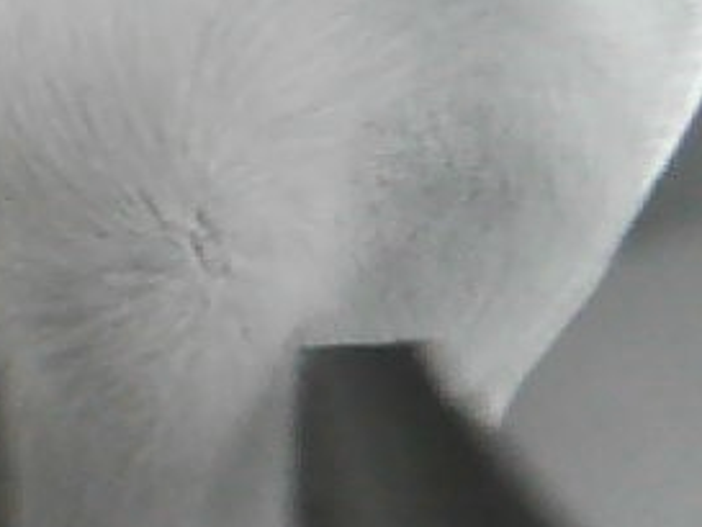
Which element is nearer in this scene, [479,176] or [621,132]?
[479,176]

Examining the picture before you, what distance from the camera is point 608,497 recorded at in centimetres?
20.2

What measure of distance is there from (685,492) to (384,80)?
9.8 cm

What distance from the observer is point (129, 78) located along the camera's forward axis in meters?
0.131

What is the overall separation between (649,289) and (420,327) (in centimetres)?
6.7

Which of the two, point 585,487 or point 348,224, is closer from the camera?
point 348,224

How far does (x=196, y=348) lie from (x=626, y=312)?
0.308 ft

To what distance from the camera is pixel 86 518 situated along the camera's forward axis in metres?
0.124

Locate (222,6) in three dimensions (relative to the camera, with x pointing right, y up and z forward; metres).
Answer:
(-0.013, 0.027, 0.132)

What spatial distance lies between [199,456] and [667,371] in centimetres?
9.9

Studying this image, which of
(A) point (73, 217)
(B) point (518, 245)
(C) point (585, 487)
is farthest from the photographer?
(C) point (585, 487)

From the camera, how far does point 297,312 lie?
0.129m

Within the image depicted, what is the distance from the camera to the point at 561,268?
17.1 cm

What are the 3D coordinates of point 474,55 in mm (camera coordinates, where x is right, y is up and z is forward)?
(13, 22, 139)

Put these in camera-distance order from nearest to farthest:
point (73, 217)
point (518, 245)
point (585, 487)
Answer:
point (73, 217) → point (518, 245) → point (585, 487)

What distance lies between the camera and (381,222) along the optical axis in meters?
0.137

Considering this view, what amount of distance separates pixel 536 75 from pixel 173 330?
5.2 centimetres

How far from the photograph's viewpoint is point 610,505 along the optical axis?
202mm

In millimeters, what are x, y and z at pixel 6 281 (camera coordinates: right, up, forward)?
(-34, -2, 124)

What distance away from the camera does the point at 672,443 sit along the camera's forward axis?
203mm

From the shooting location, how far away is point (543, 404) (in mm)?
200

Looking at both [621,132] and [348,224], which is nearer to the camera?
[348,224]

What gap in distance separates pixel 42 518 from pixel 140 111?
0.042 meters
